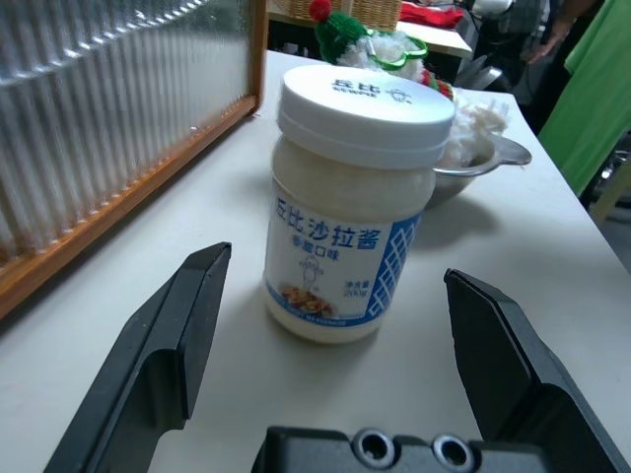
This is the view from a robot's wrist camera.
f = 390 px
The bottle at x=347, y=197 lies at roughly 0.139 m from the camera.
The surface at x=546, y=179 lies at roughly 0.369 m from the camera.
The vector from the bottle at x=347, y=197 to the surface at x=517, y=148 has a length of 0.224 m.
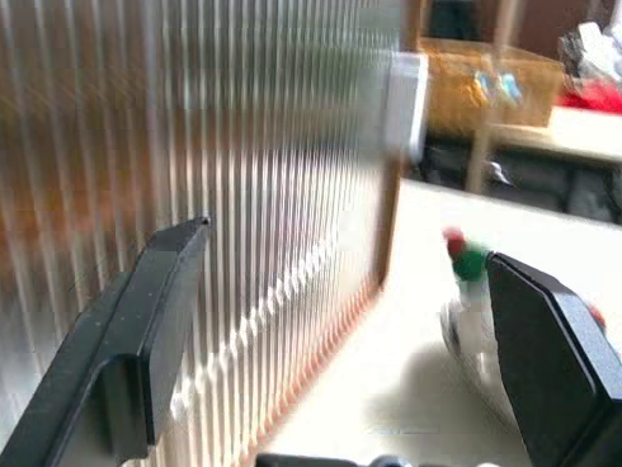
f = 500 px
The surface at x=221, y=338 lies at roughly 0.210 m from the camera.
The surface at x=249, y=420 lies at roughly 0.255 m from the camera.
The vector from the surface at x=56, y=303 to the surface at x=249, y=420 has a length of 0.148 m.
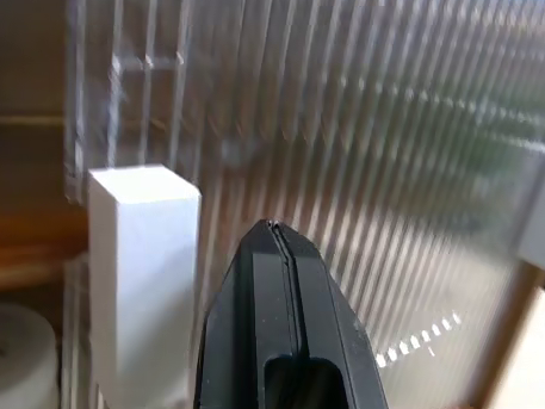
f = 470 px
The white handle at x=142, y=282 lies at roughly 0.086 m from the camera.
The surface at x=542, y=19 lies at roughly 0.198 m from the camera.
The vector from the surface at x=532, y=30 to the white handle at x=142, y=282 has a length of 0.192 m.
